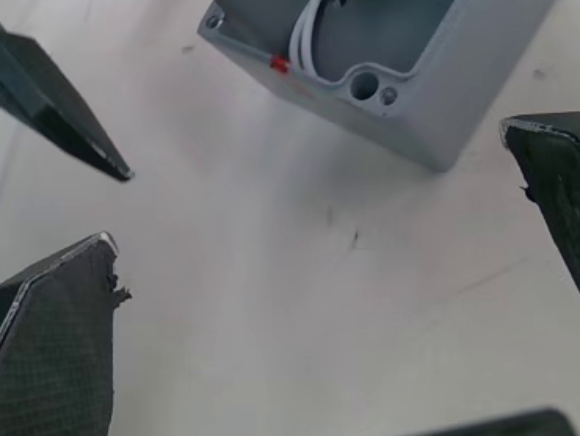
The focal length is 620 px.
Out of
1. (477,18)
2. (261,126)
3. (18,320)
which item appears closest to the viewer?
(18,320)

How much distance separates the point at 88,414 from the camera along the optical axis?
84mm

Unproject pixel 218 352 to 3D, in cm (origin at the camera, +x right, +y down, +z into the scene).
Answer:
(-2.2, 4.0, 18.7)

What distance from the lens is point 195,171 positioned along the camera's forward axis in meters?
0.21

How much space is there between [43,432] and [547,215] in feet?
0.26

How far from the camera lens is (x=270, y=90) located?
21.5cm

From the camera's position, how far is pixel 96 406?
0.284ft

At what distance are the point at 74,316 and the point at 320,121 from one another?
0.14m

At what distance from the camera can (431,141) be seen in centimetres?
16.2

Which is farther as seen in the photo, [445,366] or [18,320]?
[445,366]

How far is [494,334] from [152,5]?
0.625 ft

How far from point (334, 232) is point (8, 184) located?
144 mm

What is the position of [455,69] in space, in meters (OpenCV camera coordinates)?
(0.041, -0.037, 0.154)

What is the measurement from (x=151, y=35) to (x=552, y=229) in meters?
0.20

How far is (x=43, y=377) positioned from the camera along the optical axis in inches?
2.99

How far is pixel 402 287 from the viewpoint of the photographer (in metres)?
0.18

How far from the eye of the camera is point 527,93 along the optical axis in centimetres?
18.3

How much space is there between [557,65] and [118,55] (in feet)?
0.56

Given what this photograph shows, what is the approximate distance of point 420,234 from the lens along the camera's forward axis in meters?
0.18

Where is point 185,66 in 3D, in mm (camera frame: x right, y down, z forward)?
(-41, -60, 237)

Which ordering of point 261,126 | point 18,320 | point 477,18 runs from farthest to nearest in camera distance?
point 261,126 → point 477,18 → point 18,320

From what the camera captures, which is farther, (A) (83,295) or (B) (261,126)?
(B) (261,126)

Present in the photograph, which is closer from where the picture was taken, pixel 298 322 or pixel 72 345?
pixel 72 345
